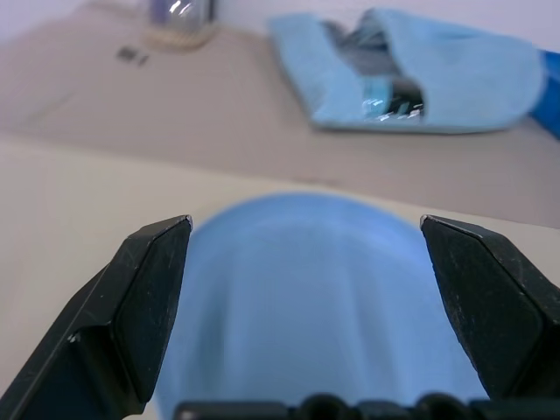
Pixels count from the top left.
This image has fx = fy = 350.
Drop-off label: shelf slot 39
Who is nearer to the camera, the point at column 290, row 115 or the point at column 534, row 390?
the point at column 534, row 390
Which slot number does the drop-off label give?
Slot 39
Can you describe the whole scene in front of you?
Two dark gripper fingers stand open on either side of the view, with a smooth blue round object on a pale surface beyond them. Further back is a light blue, cloth-like item with something dark on it, and part of a blurry object stands at the top left. Most of the background is out of focus.
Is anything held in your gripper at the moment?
No, the fingers are open and don't appear to be holding anything.
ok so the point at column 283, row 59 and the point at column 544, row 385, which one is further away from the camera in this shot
the point at column 283, row 59
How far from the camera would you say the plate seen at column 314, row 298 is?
215 mm
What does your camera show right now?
A large, blurry blue round object sits between two dark gripper fingers on a pale surface, with a light blue cloth-like item behind it.
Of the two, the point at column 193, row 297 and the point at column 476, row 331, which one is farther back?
the point at column 193, row 297
